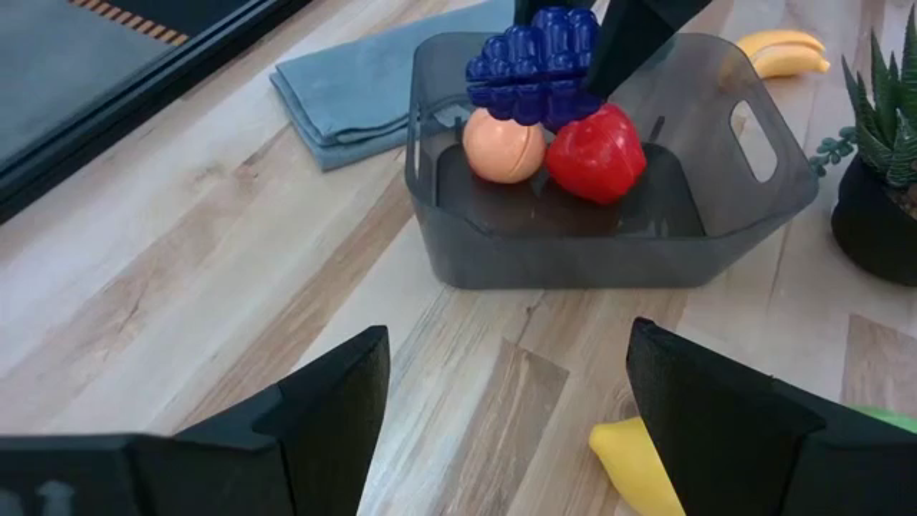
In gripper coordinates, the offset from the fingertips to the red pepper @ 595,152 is 67mm to the right, 23mm up and 183mm forward.
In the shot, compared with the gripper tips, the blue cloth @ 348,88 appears higher.
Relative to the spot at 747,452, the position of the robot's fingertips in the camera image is higher.
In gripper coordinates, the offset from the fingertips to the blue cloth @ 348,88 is 99mm to the left, 60mm up and 283mm forward.
